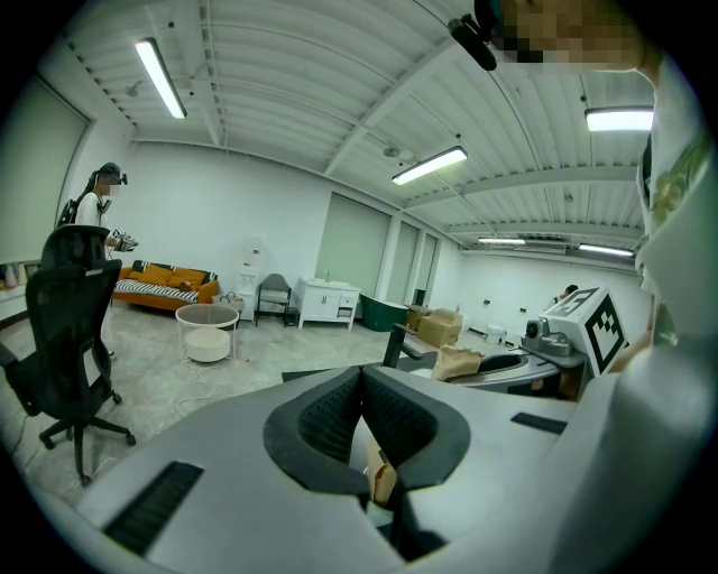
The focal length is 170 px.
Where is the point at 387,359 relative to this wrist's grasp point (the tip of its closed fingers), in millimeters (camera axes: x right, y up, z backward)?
(99, -241, -542)

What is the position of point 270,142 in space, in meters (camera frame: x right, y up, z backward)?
(-1.556, 2.490, -2.206)

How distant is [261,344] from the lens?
2.00 meters

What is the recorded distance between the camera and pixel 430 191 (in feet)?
10.41

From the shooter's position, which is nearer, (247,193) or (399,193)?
(247,193)

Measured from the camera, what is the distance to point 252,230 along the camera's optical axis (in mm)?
2645

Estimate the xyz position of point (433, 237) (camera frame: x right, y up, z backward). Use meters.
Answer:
(2.236, 1.537, -4.902)

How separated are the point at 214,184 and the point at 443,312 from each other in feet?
17.27

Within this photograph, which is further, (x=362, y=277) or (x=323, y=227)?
(x=362, y=277)

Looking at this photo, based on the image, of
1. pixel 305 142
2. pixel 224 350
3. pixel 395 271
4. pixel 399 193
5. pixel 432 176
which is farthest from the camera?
pixel 395 271

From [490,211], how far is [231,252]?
5342 mm

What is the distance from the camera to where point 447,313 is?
11.806ft

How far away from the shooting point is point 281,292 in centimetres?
298.8

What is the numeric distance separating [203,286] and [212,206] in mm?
1399

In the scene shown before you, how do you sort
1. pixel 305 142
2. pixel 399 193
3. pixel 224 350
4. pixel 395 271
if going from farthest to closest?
pixel 395 271 > pixel 399 193 > pixel 305 142 > pixel 224 350

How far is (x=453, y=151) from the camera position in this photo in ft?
5.00

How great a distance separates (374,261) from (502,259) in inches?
164.23

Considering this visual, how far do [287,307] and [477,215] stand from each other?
15.374ft

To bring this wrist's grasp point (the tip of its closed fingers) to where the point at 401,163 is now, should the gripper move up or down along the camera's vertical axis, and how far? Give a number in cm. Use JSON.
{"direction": "up", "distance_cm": 212.9}

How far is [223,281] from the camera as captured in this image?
8.334 feet

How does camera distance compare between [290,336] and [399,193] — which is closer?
[290,336]

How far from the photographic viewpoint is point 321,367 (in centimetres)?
188.3

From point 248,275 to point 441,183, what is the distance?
12.519 feet

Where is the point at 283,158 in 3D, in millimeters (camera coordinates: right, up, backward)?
(-1382, 2282, -2442)

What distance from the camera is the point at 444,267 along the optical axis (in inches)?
199.82

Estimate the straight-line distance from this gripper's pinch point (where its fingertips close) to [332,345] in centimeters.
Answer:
257.4

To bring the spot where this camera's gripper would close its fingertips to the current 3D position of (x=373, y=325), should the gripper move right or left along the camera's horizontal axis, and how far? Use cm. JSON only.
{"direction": "right", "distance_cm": 25.0}
